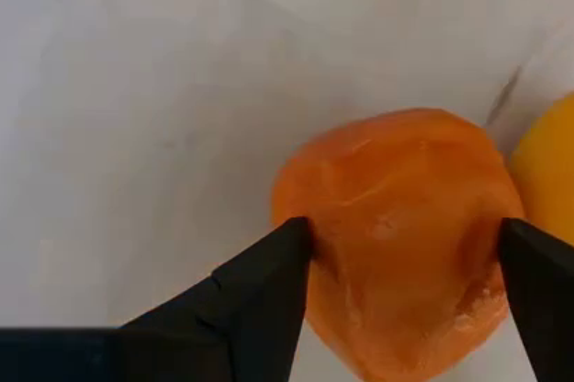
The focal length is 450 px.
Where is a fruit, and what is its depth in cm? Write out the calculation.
Location: (397, 183)
Endpoints: (364, 119), (451, 365)
Span in pixels = √((451 - 364)² + (365 - 119)²) = 261 px
Actual span ≈ 6.2 cm
Depth = focal length × actual span / span in pixels = 450 × 6.2 / 261 = 10.7 cm
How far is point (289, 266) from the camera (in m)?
0.086
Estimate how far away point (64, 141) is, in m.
0.134
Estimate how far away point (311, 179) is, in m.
0.105
